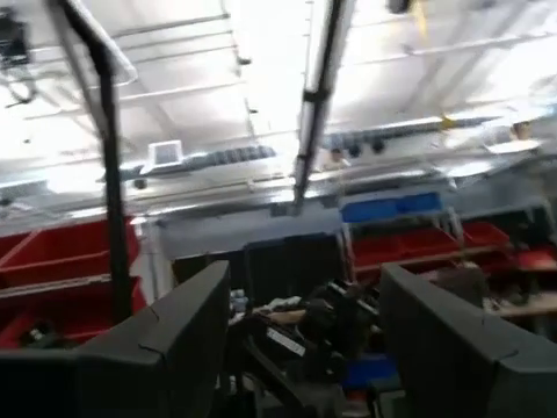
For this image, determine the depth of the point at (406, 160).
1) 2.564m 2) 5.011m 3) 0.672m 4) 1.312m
2)
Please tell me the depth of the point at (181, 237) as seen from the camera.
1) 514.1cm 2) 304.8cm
1)
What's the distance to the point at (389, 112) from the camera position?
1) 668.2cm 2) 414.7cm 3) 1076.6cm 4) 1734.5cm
2)
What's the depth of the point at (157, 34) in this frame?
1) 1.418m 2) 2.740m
2)
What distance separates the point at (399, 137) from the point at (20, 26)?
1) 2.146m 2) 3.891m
2)
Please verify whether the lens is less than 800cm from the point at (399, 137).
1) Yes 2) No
1)
